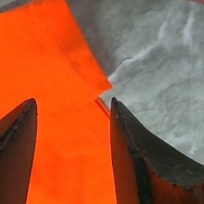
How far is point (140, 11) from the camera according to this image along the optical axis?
19.4 cm

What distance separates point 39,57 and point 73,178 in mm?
97

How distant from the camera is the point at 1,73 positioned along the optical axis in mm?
201

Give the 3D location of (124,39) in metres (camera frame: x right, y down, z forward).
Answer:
(0.013, -0.037, 0.202)

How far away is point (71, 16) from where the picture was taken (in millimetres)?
190

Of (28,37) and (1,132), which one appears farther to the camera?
(28,37)

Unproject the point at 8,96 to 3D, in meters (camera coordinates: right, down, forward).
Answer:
(-0.058, -0.004, 0.209)

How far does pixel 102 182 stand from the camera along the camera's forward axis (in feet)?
0.830

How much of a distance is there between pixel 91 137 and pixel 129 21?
0.083 metres

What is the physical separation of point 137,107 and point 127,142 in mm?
131

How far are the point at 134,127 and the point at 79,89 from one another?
0.107m

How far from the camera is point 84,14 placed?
191 mm

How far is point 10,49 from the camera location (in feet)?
0.638

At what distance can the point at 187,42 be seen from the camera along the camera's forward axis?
207 millimetres

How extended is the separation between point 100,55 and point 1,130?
4.31 inches

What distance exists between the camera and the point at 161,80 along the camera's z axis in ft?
0.720

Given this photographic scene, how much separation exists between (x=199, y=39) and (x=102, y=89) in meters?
0.067

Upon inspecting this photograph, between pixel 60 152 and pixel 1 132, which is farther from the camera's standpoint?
pixel 60 152

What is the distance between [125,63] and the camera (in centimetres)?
21.0

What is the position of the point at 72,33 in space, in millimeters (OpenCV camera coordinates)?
(-17, -40, 195)

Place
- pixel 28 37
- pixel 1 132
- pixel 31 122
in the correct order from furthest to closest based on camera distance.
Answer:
pixel 28 37 > pixel 31 122 > pixel 1 132

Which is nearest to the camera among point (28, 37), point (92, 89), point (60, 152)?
point (28, 37)

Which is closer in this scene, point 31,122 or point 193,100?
point 31,122
